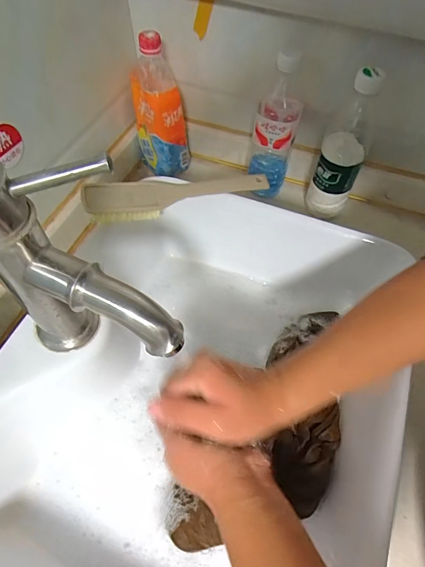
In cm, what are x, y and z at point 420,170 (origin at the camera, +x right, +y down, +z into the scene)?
(33.5, -18.2, 57.1)

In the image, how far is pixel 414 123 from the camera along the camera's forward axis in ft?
1.74

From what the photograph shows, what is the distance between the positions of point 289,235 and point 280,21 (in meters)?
0.28

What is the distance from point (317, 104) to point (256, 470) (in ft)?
1.64

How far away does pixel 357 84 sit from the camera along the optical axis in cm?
43.5

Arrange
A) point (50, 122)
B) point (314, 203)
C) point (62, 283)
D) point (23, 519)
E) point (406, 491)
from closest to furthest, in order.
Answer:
point (62, 283) → point (23, 519) → point (406, 491) → point (50, 122) → point (314, 203)

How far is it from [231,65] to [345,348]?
45.9cm

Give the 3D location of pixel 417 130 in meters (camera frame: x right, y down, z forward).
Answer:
(0.309, -0.230, 0.535)

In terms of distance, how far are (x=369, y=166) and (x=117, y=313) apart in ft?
1.74

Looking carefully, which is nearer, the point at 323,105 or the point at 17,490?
the point at 17,490

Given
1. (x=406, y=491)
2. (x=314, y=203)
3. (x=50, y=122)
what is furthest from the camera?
(x=314, y=203)

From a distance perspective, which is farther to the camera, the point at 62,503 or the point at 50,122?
the point at 50,122

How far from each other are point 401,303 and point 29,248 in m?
0.28

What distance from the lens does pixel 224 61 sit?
1.740 feet

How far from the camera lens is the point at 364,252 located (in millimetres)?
431

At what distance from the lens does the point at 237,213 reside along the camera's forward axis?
458mm

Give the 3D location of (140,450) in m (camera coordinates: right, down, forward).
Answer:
(-0.078, 0.179, 0.382)

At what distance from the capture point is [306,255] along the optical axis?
1.501 feet

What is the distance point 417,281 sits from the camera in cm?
28.8

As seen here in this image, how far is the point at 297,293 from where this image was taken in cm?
47.5

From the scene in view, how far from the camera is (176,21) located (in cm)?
50.4

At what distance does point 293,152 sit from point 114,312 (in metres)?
0.50

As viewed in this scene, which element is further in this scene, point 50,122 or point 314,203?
point 314,203
